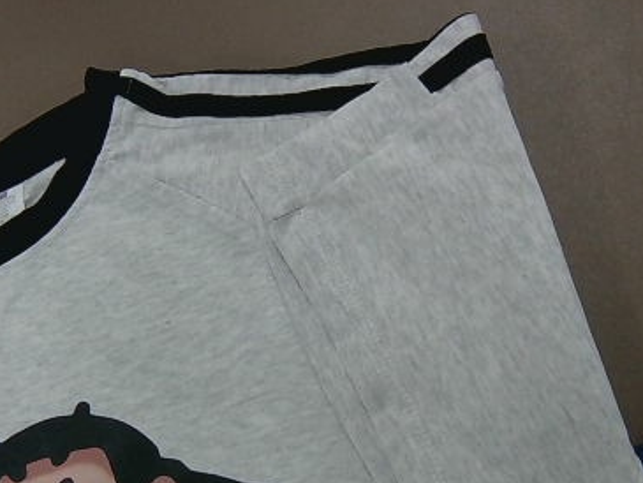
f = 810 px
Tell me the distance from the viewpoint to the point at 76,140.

432 millimeters

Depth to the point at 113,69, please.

446 millimeters

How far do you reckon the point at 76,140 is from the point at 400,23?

178 millimeters

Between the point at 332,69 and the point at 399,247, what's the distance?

101 millimeters

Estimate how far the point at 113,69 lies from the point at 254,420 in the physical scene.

212 millimeters

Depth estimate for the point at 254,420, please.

355 millimeters

